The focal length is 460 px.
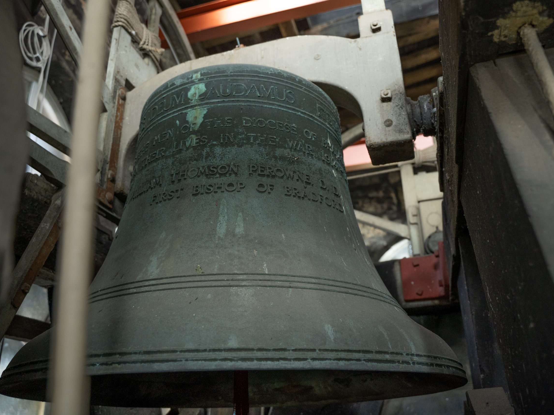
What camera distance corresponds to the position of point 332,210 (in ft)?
3.86

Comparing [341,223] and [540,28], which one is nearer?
[540,28]

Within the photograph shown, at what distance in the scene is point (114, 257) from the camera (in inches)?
43.8

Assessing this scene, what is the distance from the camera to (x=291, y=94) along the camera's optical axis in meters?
1.28

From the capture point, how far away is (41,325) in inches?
83.3

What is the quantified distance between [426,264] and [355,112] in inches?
44.0

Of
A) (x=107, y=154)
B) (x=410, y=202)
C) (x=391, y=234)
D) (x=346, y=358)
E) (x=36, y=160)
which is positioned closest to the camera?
(x=346, y=358)

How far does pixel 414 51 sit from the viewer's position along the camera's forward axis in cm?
452

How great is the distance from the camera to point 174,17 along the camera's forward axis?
121 inches

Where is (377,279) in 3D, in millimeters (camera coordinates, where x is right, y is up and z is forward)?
(249, -179, 1130)

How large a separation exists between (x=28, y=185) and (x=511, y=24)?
1.66 meters

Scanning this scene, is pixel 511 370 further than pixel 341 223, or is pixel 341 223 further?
pixel 341 223

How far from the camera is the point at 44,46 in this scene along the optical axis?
2.72 metres

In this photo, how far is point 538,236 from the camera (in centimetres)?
65

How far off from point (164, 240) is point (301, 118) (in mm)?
507

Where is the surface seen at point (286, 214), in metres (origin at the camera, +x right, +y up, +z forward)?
(0.02, -0.02, 1.07)

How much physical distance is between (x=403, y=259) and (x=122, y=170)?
5.70 ft

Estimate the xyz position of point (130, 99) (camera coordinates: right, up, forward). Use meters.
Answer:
(-0.75, 0.56, 2.38)

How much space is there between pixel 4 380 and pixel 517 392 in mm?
1041

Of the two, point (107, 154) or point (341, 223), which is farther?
point (107, 154)

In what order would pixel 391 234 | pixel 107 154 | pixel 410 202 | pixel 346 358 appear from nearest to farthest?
pixel 346 358 < pixel 107 154 < pixel 410 202 < pixel 391 234

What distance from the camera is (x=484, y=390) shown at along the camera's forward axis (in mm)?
1193

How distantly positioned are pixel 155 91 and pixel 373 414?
1996mm
